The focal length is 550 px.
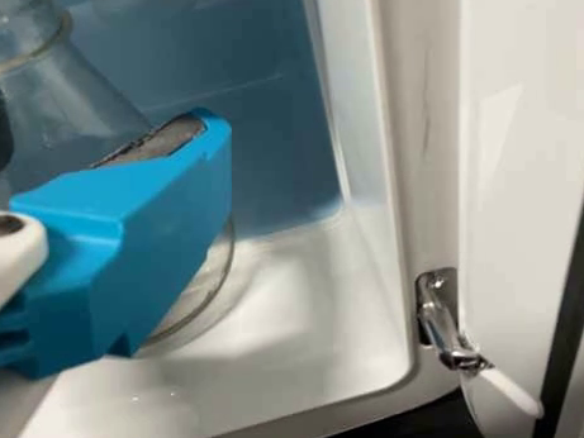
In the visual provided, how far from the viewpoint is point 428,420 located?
19.2 centimetres

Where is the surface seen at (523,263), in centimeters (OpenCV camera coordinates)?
(4.6, 0.9, 10.7)

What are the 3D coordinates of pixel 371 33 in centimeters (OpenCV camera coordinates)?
(1.5, -3.4, 10.1)

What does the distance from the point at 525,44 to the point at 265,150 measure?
194 mm

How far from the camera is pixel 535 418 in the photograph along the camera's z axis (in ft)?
0.438

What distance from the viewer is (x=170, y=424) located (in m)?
0.183

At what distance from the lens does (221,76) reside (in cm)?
30.8

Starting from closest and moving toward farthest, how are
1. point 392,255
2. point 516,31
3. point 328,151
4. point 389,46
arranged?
point 516,31
point 389,46
point 392,255
point 328,151

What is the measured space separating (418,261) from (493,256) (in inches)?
1.09

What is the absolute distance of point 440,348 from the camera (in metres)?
0.147

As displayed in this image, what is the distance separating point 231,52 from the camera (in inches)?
11.80

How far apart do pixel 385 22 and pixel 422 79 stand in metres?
0.014

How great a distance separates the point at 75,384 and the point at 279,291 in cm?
7.7

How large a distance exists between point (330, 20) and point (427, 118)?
4.4 cm

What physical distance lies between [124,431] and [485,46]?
0.161 metres

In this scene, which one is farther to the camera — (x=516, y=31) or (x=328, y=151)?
(x=328, y=151)

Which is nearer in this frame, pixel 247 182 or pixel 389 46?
pixel 389 46

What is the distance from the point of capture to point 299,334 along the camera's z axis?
19.5 centimetres

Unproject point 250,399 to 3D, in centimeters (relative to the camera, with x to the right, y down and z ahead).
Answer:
(-1.3, 5.9, 18.3)

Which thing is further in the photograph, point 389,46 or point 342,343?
point 342,343

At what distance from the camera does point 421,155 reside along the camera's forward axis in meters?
0.117

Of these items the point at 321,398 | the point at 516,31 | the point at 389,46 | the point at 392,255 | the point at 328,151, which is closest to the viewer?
the point at 516,31

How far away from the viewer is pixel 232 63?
304 mm
